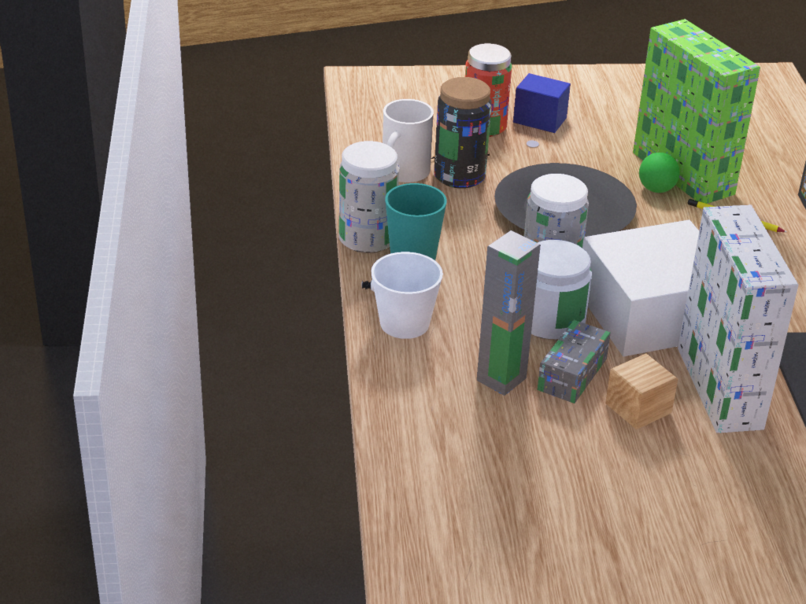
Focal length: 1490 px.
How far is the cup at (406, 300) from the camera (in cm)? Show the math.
Physical span ≈ 10.7 cm
Edges: (406, 252), (406, 338)
Span in pixels = 338 - 252 = 86 px
Depth = focal length × physical span / span in pixels = 1490 × 10.7 / 86 = 185.4 cm
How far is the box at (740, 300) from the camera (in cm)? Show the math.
Physical span ≈ 25.3 cm
Edges: (716, 432), (756, 214)
Span in pixels = √((756 - 716)² + (432 - 214)²) = 222 px
Depth = focal length × physical span / span in pixels = 1490 × 25.3 / 222 = 169.8 cm
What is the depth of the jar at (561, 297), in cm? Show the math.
Physical span ≈ 11.8 cm
Edges: (559, 338), (566, 242)
Span in pixels = √((566 - 559)² + (338 - 242)²) = 96 px
Depth = focal length × physical span / span in pixels = 1490 × 11.8 / 96 = 183.1 cm
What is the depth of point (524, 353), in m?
1.740
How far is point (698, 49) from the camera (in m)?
2.028
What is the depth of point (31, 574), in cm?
263.2
